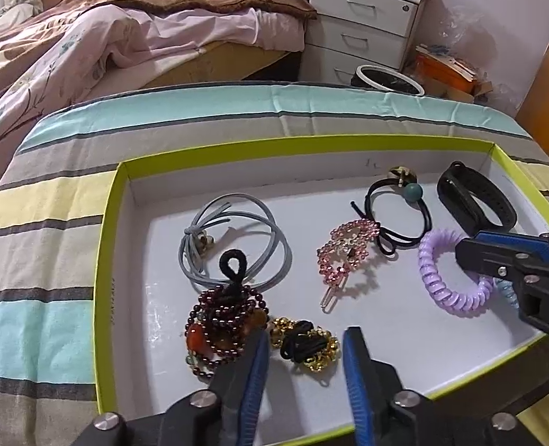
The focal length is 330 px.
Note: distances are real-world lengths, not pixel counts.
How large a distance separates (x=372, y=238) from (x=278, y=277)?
2.32 inches

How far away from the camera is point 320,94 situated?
11.61 inches

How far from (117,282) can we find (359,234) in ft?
0.414

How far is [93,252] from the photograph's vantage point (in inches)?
6.41

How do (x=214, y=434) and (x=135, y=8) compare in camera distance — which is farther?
(x=135, y=8)

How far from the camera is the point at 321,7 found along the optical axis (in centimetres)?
100.7

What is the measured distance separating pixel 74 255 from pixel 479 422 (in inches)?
7.79

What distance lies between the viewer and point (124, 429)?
0.065m

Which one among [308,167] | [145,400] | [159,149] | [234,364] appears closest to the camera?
[234,364]

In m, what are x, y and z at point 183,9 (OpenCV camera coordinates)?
(-0.269, -0.600, 0.747)

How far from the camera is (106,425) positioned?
62mm

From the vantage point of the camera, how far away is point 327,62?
1162 mm

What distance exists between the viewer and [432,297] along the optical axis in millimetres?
155

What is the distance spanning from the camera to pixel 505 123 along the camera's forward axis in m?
0.329

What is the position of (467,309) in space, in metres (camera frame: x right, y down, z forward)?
(0.103, 0.045, 0.147)

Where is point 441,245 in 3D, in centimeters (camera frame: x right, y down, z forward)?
(10.0, 1.2, 17.7)

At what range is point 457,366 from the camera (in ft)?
0.420

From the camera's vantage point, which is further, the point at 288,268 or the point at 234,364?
the point at 288,268

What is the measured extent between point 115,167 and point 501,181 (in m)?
0.299

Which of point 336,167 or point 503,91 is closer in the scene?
point 336,167

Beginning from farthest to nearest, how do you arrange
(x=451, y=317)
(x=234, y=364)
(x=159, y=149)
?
(x=159, y=149), (x=451, y=317), (x=234, y=364)

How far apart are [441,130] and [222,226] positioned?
23.8cm

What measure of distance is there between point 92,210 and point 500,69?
1687 millimetres
